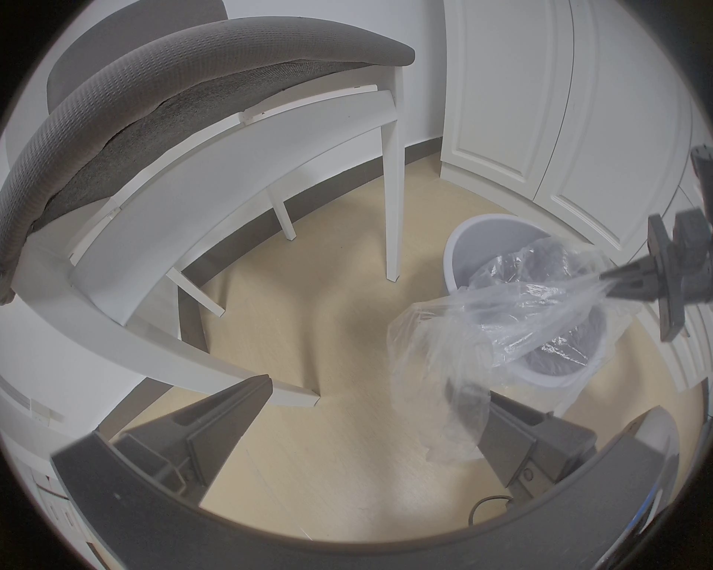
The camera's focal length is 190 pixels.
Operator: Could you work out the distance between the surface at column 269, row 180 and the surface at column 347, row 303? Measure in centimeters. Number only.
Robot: 37.2
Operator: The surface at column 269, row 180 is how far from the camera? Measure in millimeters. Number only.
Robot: 105
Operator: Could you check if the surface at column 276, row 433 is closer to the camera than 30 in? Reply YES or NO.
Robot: YES
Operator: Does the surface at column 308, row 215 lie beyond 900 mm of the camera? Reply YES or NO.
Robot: NO
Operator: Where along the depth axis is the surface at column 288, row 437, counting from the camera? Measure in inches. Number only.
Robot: 11.8
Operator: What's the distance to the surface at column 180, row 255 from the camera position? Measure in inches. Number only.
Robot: 3.0
